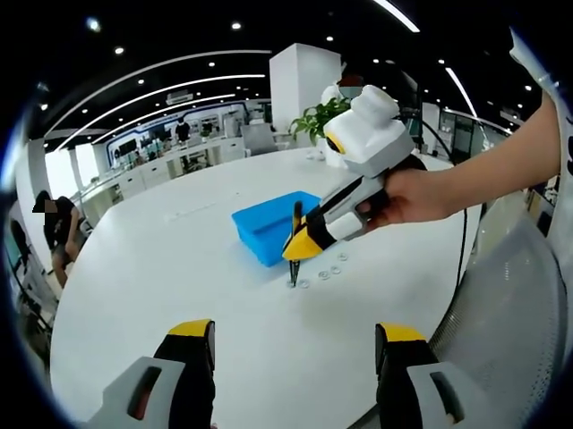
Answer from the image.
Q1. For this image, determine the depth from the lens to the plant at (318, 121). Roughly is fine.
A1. Approximately 65cm.

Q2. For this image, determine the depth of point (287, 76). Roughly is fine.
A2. Approximately 229cm.

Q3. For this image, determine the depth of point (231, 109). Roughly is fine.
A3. Approximately 429cm.

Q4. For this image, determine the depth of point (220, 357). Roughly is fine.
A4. Approximately 17cm.

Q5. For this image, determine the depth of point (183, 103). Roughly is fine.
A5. Approximately 347cm.

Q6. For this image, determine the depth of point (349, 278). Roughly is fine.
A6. Approximately 27cm.

